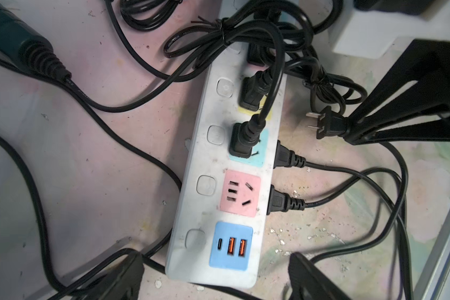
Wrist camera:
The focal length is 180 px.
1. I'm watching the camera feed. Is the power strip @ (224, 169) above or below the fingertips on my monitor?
above
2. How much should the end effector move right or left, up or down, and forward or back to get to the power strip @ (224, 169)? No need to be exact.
right 1 centimetre, then up 1 centimetre, then forward 7 centimetres
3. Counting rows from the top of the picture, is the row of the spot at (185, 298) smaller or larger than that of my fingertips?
larger
